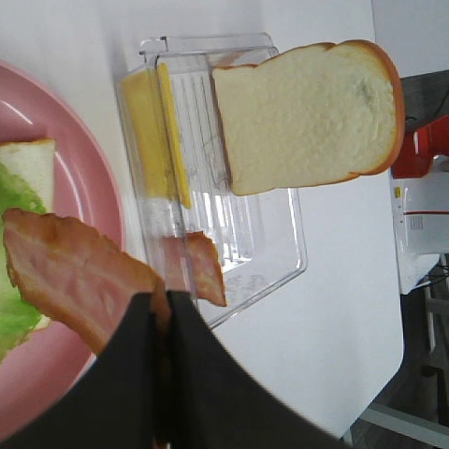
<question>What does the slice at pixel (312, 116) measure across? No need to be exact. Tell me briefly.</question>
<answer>Approximately 132 mm.</answer>
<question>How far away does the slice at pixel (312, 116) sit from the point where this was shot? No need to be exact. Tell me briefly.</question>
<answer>338 mm or so.</answer>
